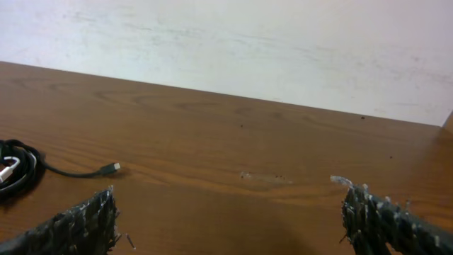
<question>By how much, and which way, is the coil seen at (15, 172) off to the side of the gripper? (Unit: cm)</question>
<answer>26.0 to the left</answer>
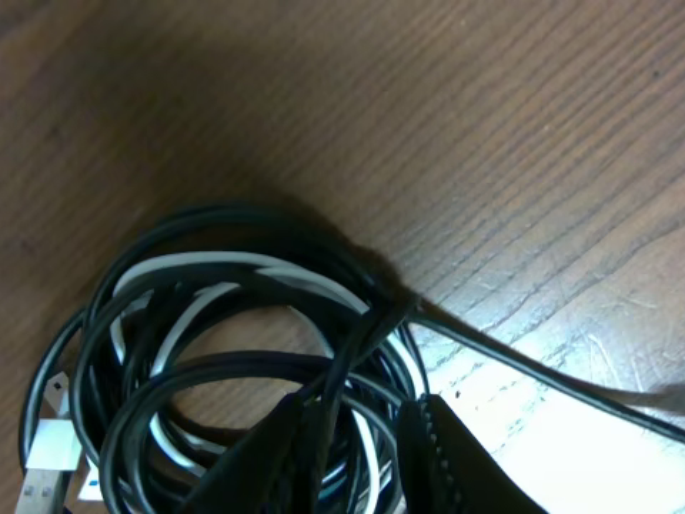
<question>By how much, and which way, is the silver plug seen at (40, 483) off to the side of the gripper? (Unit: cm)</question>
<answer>9.9 to the left</answer>
